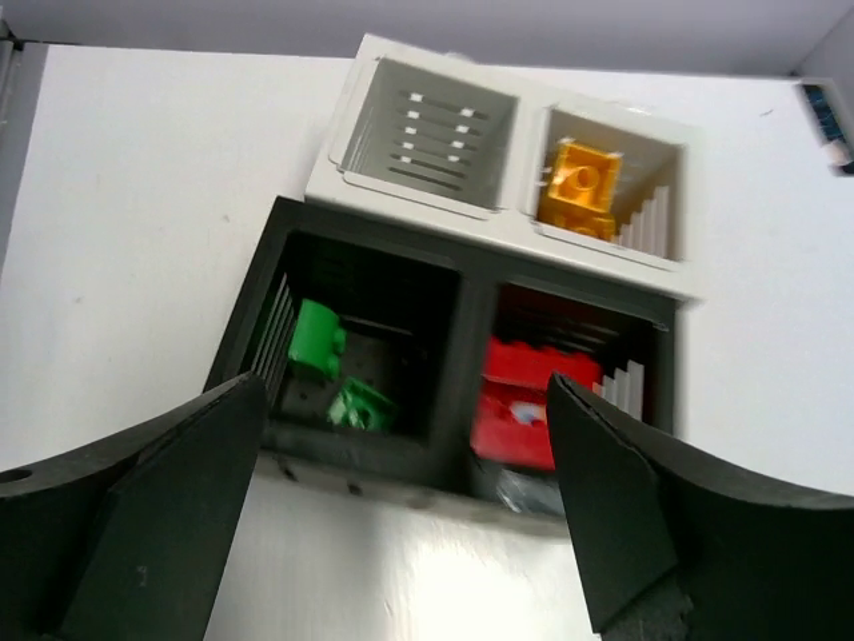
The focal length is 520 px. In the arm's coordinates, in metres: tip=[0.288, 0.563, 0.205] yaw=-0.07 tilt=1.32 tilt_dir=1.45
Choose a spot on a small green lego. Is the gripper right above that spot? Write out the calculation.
Small green lego: pixel (360, 407)
Spot straight below the gripper: (386, 428)
Error right in the image ≈ -0.006 m
Error up in the image ≈ 0.032 m
Image right, in the arm's axes = (cos(yaw), sin(yaw)) = (cos(-0.07), sin(-0.07)) = (0.998, -0.070)
Image up, in the arm's axes = (-sin(yaw), cos(yaw)) = (0.070, 0.998)
Move = error right * image right + error up * image up = -0.006 * (0.998, -0.070) + 0.032 * (0.070, 0.998) = (-0.004, 0.032) m
New position = tip + move = (0.288, 0.563) + (-0.004, 0.032) = (0.284, 0.595) m
Length of the move = sqrt((-0.004)^2 + 0.032^2) = 0.032 m
Lined up (within 0.02 m)? 0.032 >= 0.02, so no
